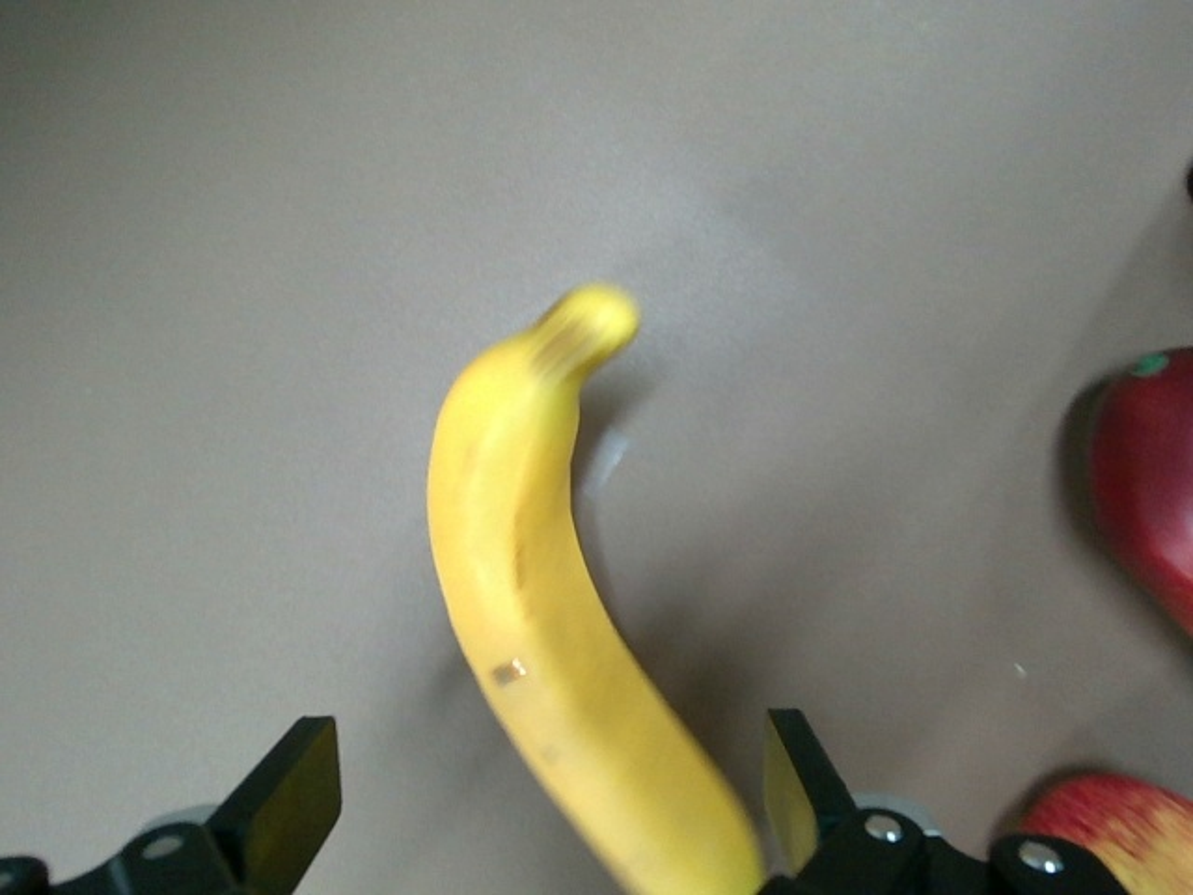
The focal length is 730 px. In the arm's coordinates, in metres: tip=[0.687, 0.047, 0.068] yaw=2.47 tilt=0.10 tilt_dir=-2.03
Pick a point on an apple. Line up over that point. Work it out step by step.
Apple: at (1138, 825)
Spot straight below the gripper: (564, 694)
Gap right in the picture ≈ 0.161 m
Gap up in the picture ≈ -0.045 m
Picture right, in the arm's axes = (cos(yaw), sin(yaw)) = (cos(2.47), sin(2.47)) = (-0.783, 0.622)
Picture up, in the arm's axes = (-sin(yaw), cos(yaw)) = (-0.622, -0.783)
Move = gap right · picture right + gap up · picture up = 0.161 · (-0.783, 0.622) + (-0.045) · (-0.622, -0.783) = (-0.098, 0.135) m
Goal = tip + move = (0.687, 0.047) + (-0.098, 0.135) = (0.589, 0.182) m
Distance to move = √((-0.098)² + 0.135²) = 0.167 m
Lined up already (within 0.02 m)? 0.167 ≥ 0.02, so no
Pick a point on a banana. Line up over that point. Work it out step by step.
Banana: at (610, 754)
Spot straight below the gripper: (564, 694)
Gap right in the picture ≈ 0.012 m
Gap up in the picture ≈ -0.016 m
Picture right, in the arm's axes = (cos(yaw), sin(yaw)) = (cos(2.47), sin(2.47)) = (-0.783, 0.622)
Picture up, in the arm's axes = (-sin(yaw), cos(yaw)) = (-0.622, -0.783)
Move = gap right · picture right + gap up · picture up = 0.012 · (-0.783, 0.622) + (-0.016) · (-0.622, -0.783) = (0.001, 0.020) m
Goal = tip + move = (0.687, 0.047) + (0.001, 0.020) = (0.688, 0.067) m
Distance to move = √(0.001² + 0.020²) = 0.02002 m
Lined up already (within 0.02 m)? 0.02002 ≥ 0.02, so no
